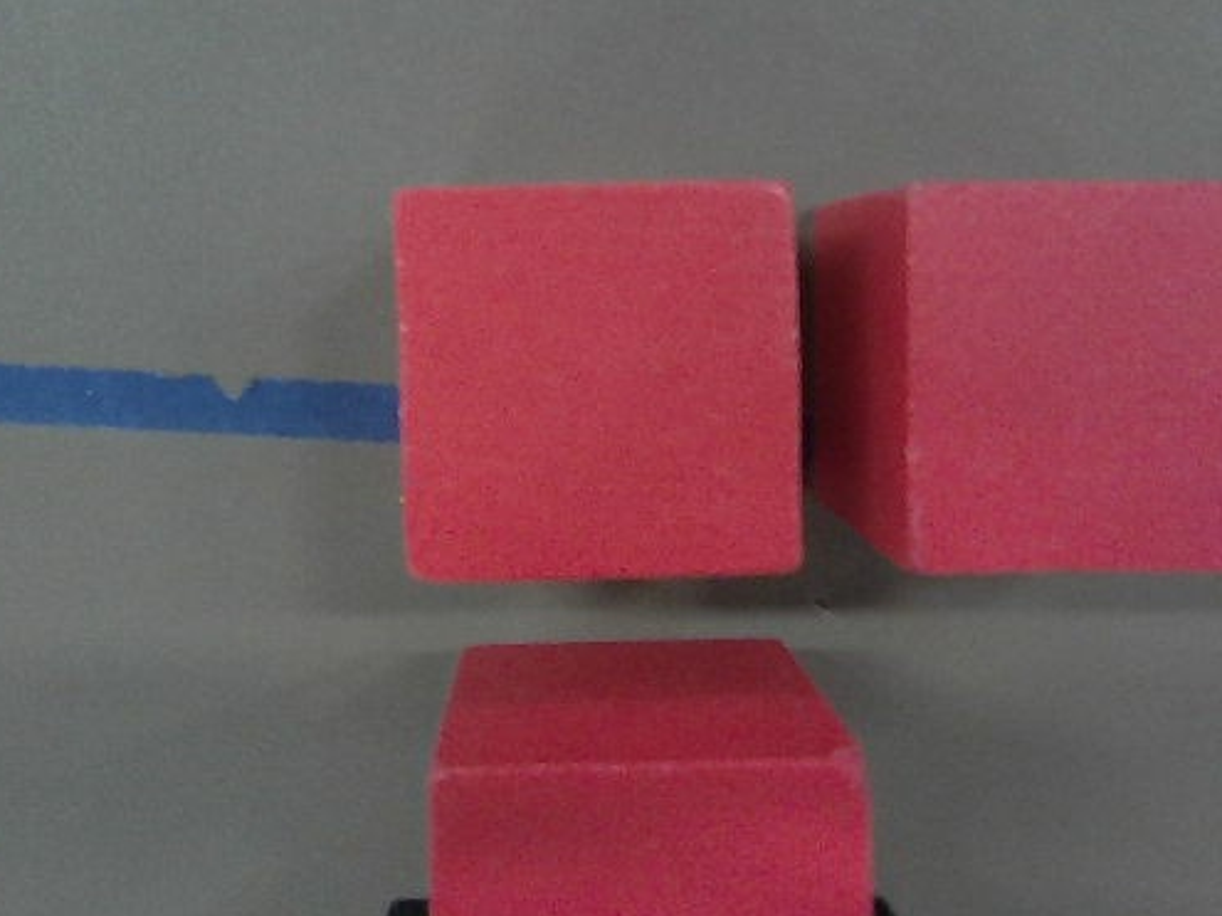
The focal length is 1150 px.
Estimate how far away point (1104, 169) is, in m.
0.194
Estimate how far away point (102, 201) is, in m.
0.190
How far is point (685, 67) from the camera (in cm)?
19.2
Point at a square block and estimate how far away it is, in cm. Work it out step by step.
Position in the image: (625, 778)
Endpoints: (433, 780), (865, 780)
Size in the image = 865 − 433 = 432 px
Real size ≈ 4.9 cm
Depth = focal length × real size ÷ size in the image = 1150 × 4.9 ÷ 432 = 13.0 cm
